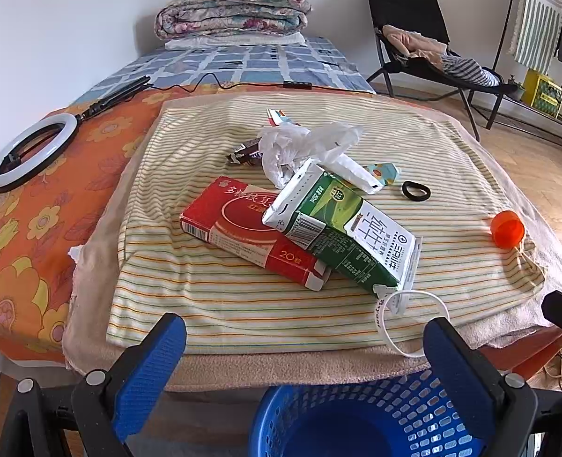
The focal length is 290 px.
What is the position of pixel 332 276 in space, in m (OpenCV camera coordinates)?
(0.047, 0.044, 0.261)

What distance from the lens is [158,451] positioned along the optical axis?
35.4cm

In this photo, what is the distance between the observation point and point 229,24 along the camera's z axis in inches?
43.25

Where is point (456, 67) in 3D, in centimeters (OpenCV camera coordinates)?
(70.9, -67.7, 89.4)

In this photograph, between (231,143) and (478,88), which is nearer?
(231,143)

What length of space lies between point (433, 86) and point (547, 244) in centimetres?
181.0

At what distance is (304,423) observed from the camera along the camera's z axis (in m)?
0.404

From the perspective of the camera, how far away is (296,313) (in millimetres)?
234

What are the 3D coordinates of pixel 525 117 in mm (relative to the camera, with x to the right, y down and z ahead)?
(2076, -986, 1685)

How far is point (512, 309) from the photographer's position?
0.770 feet

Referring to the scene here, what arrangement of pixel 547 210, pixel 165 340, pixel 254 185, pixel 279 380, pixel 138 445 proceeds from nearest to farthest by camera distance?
pixel 165 340 → pixel 279 380 → pixel 254 185 → pixel 138 445 → pixel 547 210

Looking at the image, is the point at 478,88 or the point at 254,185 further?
the point at 478,88

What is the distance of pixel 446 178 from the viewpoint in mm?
390

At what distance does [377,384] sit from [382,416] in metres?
0.103

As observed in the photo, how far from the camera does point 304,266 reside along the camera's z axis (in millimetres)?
245

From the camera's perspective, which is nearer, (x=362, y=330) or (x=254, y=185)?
(x=362, y=330)

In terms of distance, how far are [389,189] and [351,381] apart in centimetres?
24.5

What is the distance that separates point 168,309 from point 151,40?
1.577m

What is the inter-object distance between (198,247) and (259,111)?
0.310 meters

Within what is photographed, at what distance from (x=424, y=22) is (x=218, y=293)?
1.876 meters

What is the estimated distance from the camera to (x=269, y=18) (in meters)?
1.108

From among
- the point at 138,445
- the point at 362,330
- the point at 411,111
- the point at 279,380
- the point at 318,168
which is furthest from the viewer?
the point at 411,111

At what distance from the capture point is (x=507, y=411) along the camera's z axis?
4.5cm
